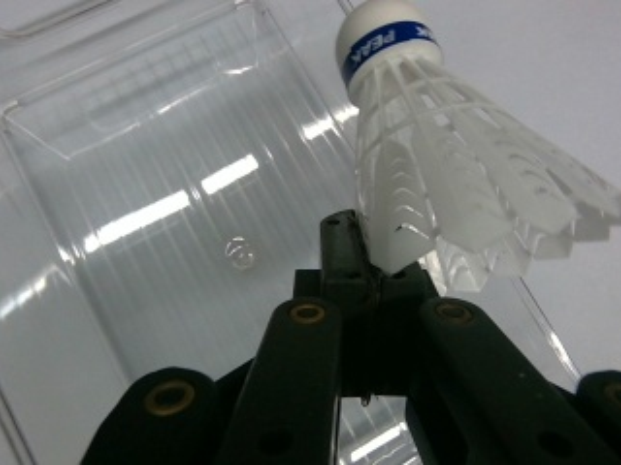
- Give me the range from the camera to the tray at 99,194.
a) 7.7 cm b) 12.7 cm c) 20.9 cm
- c
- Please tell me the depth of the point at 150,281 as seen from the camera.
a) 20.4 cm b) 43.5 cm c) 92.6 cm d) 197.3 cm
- a
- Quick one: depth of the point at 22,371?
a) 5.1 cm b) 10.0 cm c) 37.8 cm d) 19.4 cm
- d
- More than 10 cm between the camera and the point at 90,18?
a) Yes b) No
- a
